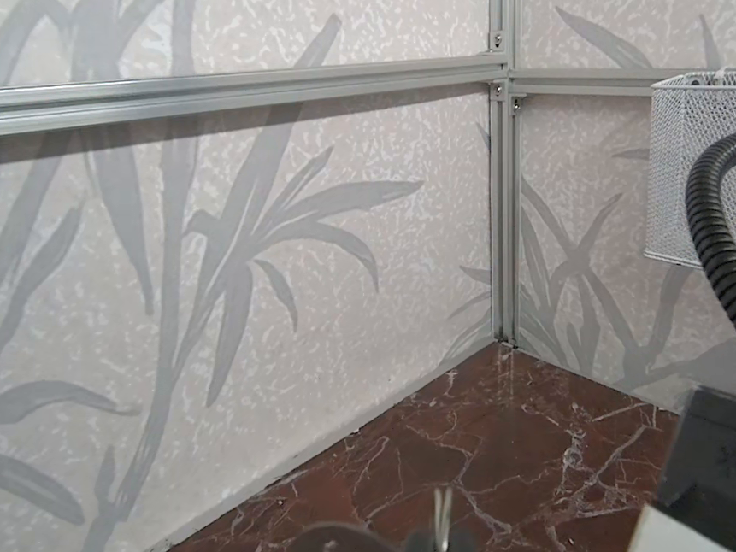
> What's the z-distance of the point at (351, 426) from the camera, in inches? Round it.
28
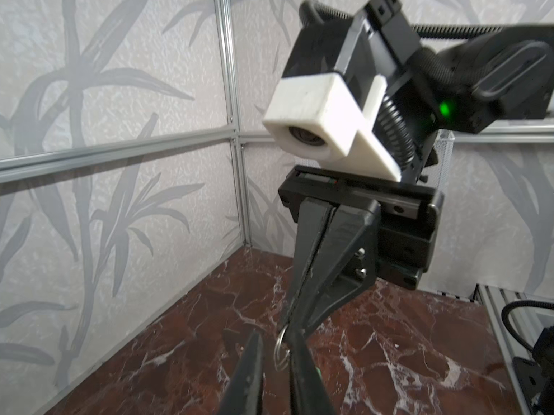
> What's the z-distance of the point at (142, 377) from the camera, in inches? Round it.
18
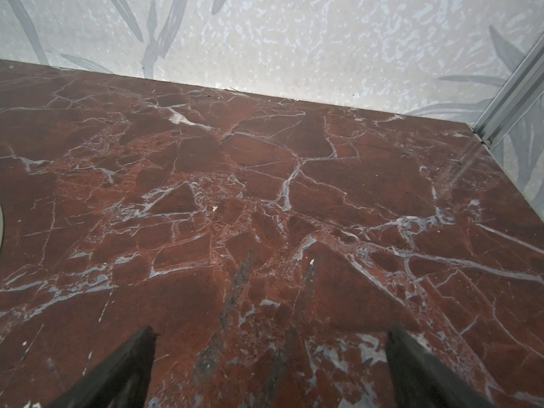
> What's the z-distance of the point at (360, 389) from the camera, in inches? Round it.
6
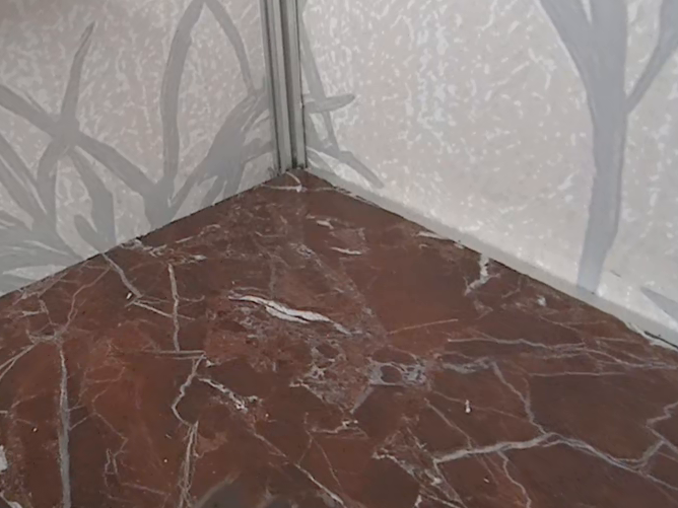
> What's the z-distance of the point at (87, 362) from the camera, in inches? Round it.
23
